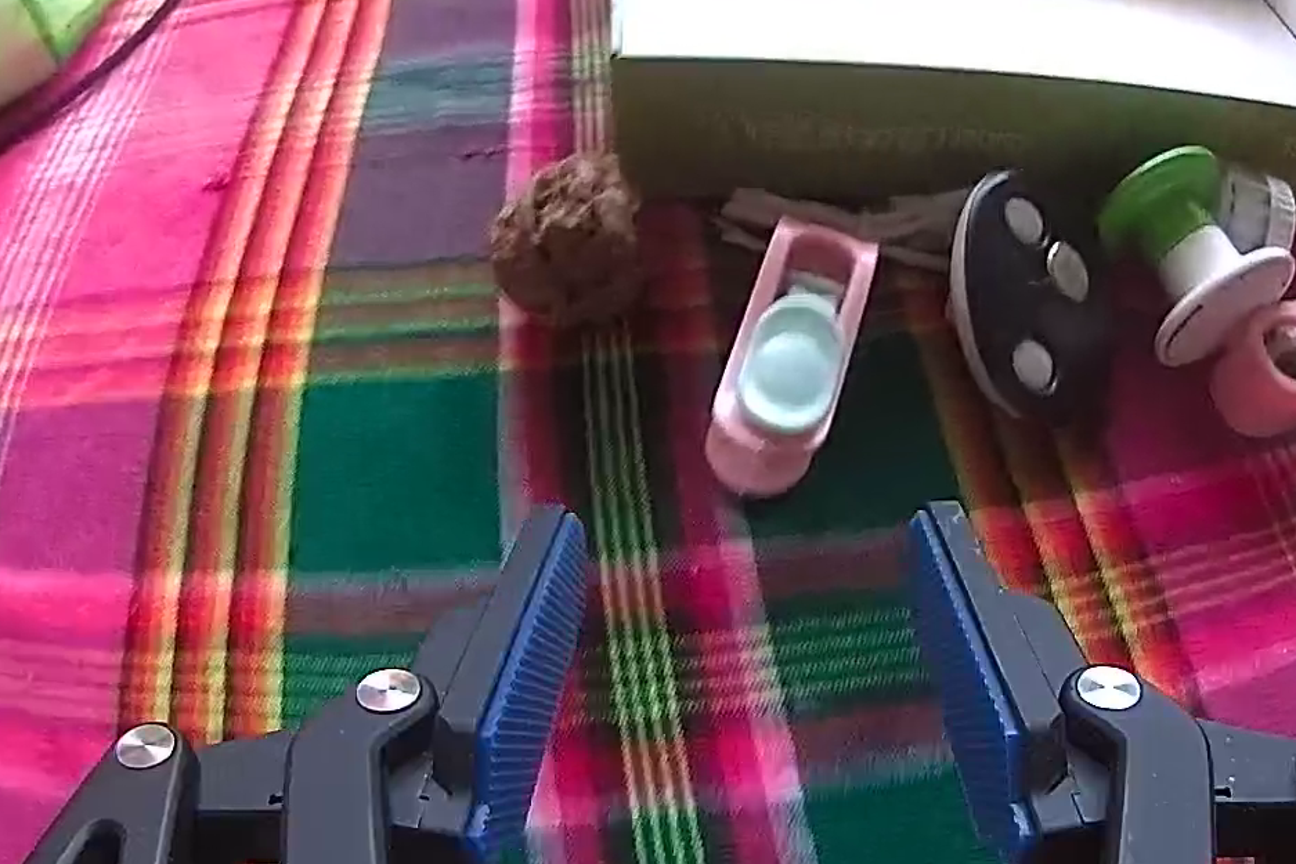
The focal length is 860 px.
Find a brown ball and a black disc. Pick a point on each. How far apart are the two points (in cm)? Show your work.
Brown ball: at (563, 238), depth ≈ 13.2 cm
Black disc: at (1026, 286), depth ≈ 13.7 cm
Difference in the image plane ≈ 7.6 cm
Depth difference = 13.7 - 13.2 = 0.5 cm
Distance = √(difference in the image plane² + depth difference²) = √(7.6² + 0.5²) = 7.6 cm
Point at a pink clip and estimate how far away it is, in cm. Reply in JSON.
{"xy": [791, 365], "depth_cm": 12.4}
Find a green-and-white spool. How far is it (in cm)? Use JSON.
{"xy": [1191, 231], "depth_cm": 14.7}
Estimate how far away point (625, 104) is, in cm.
15.0
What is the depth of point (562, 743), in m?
0.11
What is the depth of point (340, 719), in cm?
6.9
